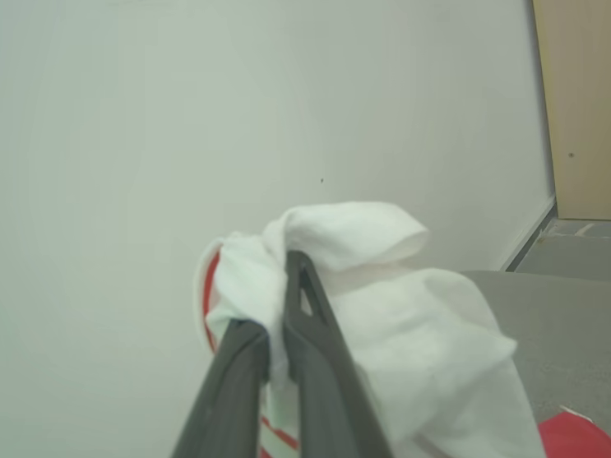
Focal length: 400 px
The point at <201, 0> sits 20.9 inches from the camera.
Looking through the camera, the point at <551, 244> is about 48.1 inches away.
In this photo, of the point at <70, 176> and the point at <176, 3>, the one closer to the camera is the point at <70, 176>.
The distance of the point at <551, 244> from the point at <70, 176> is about 50.0 inches.
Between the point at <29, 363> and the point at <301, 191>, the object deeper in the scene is the point at <301, 191>.
